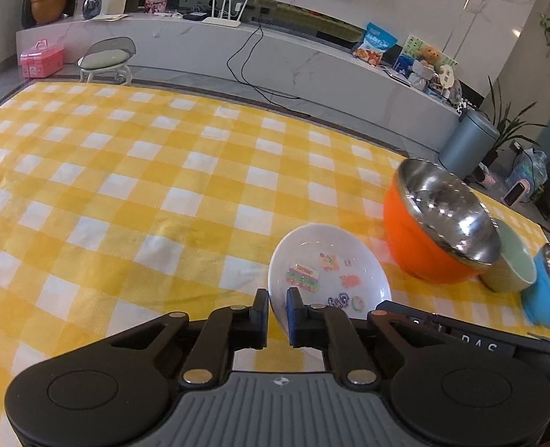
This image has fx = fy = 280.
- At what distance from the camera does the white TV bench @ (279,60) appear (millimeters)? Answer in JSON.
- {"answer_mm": 1292}
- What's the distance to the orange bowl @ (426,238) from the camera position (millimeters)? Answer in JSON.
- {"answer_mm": 182}
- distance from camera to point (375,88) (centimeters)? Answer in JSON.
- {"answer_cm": 134.4}
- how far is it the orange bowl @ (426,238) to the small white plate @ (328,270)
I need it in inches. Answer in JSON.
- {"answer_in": 3.0}
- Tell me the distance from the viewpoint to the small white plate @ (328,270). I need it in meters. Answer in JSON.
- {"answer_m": 0.182}
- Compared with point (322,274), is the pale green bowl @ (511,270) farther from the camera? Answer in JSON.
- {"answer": true}
